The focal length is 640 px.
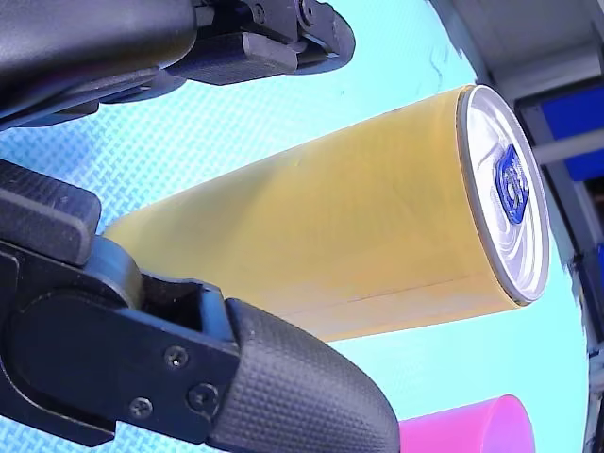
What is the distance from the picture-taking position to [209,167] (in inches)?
14.10

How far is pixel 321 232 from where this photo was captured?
7.34 inches

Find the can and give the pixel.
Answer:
(331, 226)

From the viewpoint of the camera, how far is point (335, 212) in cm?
18.3
